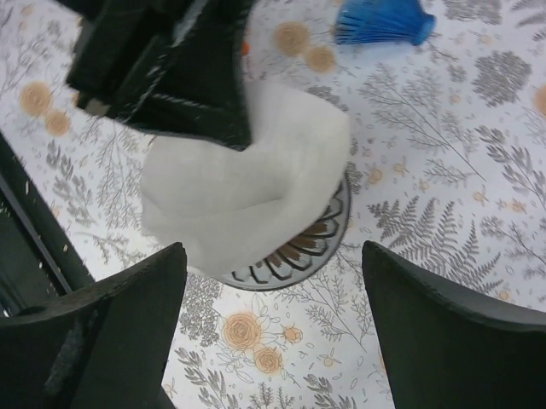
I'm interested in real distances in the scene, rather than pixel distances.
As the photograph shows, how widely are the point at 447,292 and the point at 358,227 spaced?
10.80 inches

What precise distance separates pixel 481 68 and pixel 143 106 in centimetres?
36.2

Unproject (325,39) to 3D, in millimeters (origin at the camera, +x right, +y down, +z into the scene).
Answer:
(54, -187, 368)

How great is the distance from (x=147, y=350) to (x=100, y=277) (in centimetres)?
31.5

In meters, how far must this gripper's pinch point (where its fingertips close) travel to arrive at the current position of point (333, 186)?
0.060

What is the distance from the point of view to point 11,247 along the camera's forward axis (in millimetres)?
381

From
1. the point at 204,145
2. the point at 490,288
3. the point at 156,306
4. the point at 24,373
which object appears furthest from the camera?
the point at 490,288

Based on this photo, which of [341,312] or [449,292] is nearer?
[449,292]

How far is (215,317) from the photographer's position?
1.194ft

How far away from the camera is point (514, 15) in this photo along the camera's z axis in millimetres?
356

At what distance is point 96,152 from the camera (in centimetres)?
38.0

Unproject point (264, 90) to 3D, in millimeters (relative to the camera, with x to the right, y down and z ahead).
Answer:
(-6, -65, 184)

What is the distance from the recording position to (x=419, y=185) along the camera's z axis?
1.166 feet

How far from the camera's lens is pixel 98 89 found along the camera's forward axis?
0.132 m

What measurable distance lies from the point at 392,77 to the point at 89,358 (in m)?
0.377

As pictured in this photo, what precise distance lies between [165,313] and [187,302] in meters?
0.262

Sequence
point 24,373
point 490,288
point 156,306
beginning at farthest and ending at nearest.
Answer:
1. point 490,288
2. point 156,306
3. point 24,373

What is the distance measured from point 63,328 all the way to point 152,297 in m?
0.044

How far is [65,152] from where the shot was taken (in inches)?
15.05

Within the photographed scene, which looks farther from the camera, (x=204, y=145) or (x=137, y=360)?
(x=204, y=145)

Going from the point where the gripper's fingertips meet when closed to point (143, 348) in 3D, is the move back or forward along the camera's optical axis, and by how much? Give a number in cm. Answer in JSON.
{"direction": "back", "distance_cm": 4.8}

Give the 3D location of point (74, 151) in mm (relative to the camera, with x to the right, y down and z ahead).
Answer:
(-232, -66, 382)

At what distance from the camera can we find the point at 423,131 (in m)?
0.357

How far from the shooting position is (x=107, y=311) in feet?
0.261

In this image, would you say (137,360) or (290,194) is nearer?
(137,360)

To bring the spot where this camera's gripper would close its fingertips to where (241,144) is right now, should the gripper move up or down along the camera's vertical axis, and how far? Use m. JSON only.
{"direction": "up", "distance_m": 0.057}

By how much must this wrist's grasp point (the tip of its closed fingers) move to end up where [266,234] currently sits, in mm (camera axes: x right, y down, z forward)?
(-4, -4, 43)
